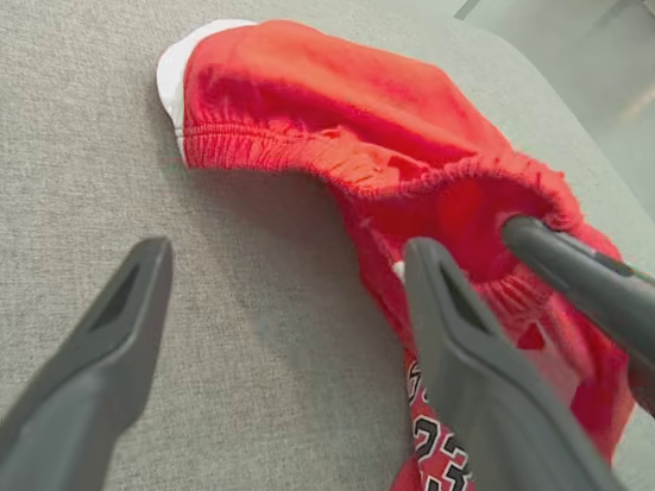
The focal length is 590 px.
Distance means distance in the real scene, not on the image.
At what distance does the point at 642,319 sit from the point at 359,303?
144mm

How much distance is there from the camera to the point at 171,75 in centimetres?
24.9

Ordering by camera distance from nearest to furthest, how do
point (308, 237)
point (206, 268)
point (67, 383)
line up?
point (67, 383) < point (206, 268) < point (308, 237)

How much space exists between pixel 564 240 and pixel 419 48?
14.36 inches

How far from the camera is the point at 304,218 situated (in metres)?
0.275

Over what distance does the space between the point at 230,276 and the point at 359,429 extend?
0.271ft

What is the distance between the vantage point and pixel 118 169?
0.223 m

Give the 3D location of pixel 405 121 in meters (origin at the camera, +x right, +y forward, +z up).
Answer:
(0.030, 0.230, 0.048)

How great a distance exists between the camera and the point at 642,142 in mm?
2084

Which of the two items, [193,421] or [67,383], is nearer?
[67,383]

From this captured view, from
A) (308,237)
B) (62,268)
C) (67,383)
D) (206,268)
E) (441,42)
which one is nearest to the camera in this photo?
(67,383)

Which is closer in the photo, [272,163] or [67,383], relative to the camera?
[67,383]

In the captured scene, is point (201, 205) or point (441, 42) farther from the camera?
point (441, 42)

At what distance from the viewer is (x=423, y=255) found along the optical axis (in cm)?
10.0

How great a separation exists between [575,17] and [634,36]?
57.6cm

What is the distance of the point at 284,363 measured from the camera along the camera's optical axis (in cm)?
23.2

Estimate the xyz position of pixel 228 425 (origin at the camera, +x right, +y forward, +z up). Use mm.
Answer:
(-36, 207, -64)

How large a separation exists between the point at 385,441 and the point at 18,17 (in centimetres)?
24.0

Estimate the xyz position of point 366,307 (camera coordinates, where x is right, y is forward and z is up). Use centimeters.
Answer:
(1.7, 27.2, -2.8)

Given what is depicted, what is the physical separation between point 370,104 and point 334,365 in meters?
0.108

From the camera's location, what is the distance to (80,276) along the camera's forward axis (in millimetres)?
193

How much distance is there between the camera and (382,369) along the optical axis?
263 millimetres

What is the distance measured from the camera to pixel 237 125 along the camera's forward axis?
0.212 m
